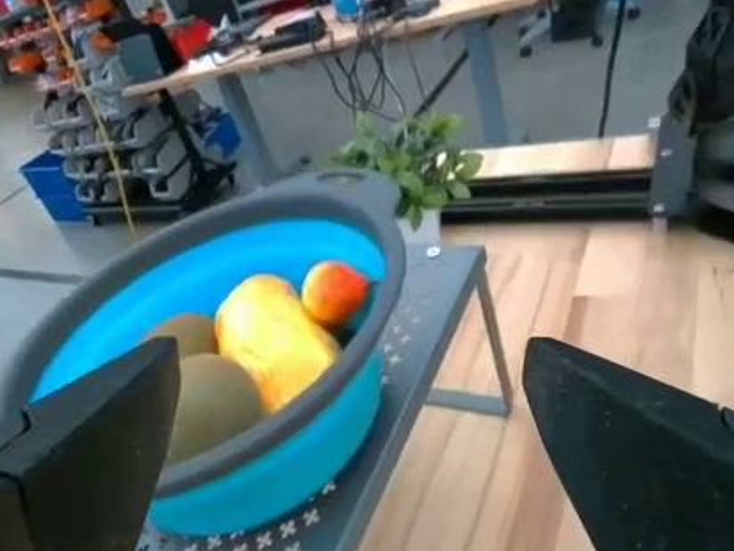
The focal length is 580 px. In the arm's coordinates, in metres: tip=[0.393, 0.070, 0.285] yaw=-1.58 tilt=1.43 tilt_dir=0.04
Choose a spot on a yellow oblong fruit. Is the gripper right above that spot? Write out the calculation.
Yellow oblong fruit: at (269, 341)
Where the gripper would land: below the image
Offset right in the image ≈ -0.053 m
Offset up in the image ≈ 0.134 m
Image right, in the arm's axes = (cos(yaw), sin(yaw)) = (cos(-1.58), sin(-1.58)) = (-0.009, -1.000)
Image up, in the arm's axes = (-sin(yaw), cos(yaw)) = (1.000, -0.009)
Move = offset right · image right + offset up · image up = -0.053 · (-0.009, -1.000) + 0.134 · (1.000, -0.009) = (0.134, 0.052) m
Target = tip + move = (0.393, 0.070) + (0.134, 0.052) = (0.527, 0.122) m
Length of the move = √(0.134² + 0.052²) = 0.144 m
Lined up (within 0.02 m)? 0.144 ≥ 0.02, so no
